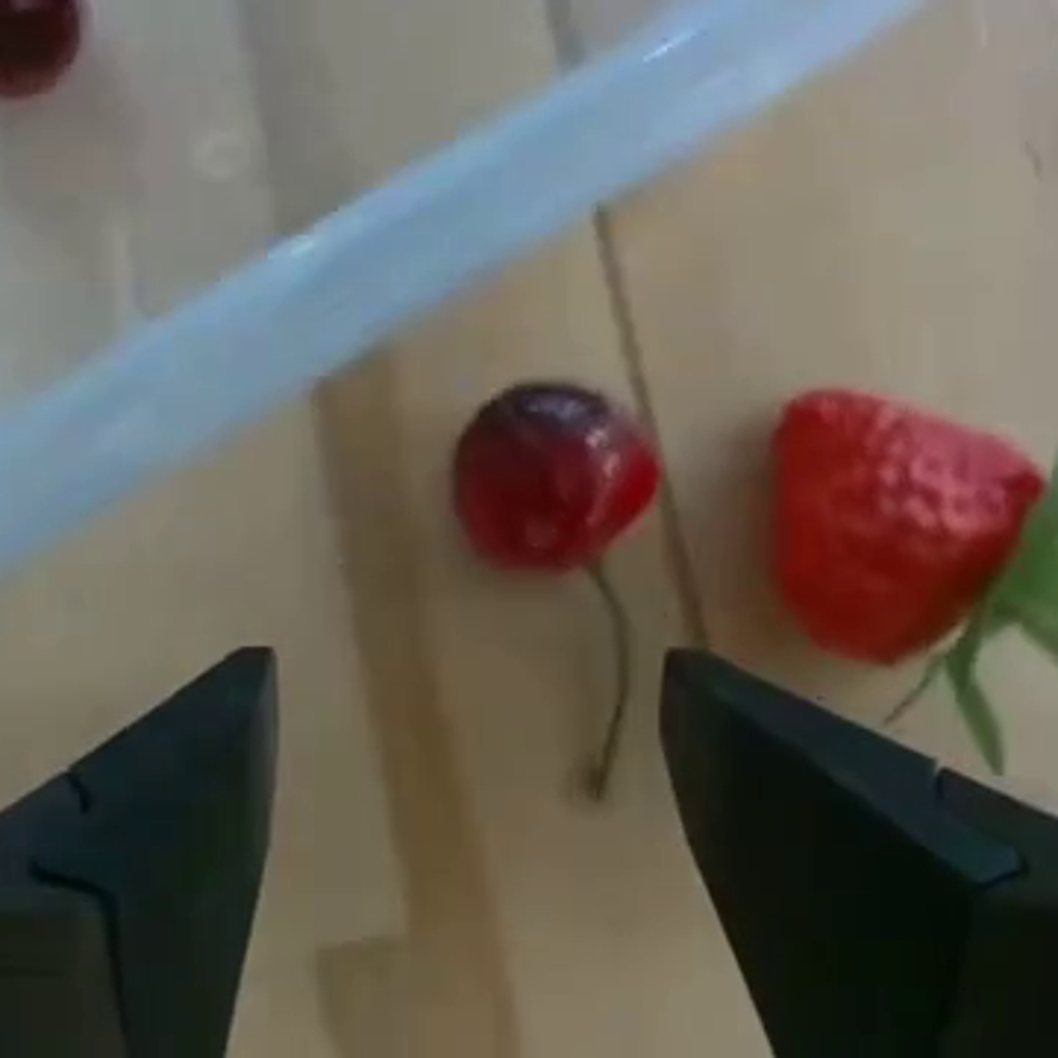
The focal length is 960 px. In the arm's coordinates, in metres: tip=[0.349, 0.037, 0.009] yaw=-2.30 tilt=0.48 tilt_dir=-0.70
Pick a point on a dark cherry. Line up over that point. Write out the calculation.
Dark cherry: at (553, 477)
Where the gripper would land: (485, 687)
Offset right in the picture ≈ 0.008 m
Offset up in the picture ≈ 0.026 m
Picture right, in the arm's axes = (cos(yaw), sin(yaw)) = (cos(-2.30), sin(-2.30)) = (-0.666, -0.746)
Picture up, in the arm's axes = (-sin(yaw), cos(yaw)) = (0.746, -0.666)
Move = offset right × picture right + offset up × picture up = 0.008 × (-0.666, -0.746) + 0.026 × (0.746, -0.666) = (0.014, -0.023) m
New position = tip + move = (0.349, 0.037) + (0.014, -0.023) = (0.363, 0.014) m
Distance to move = √(0.014² + (-0.023)²) = 0.027 m
Lined up already (within 0.02 m)? 0.027 ≥ 0.02, so no
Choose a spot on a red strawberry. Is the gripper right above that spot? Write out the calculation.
Red strawberry: at (906, 530)
Where the gripper would land: (485, 687)
Offset right in the picture ≈ 0.051 m
Offset up in the picture ≈ 0.020 m
Picture right, in the arm's axes = (cos(yaw), sin(yaw)) = (cos(-2.30), sin(-2.30)) = (-0.666, -0.746)
Picture up, in the arm's axes = (-sin(yaw), cos(yaw)) = (0.746, -0.666)
Move = offset right × picture right + offset up × picture up = 0.051 × (-0.666, -0.746) + 0.020 × (0.746, -0.666) = (-0.019, -0.051) m
New position = tip + move = (0.349, 0.037) + (-0.019, -0.051) = (0.330, -0.014) m
Distance to move = √((-0.019)² + (-0.051)²) = 0.054 m
Lined up (within 0.02 m)? 0.054 ≥ 0.02, so no
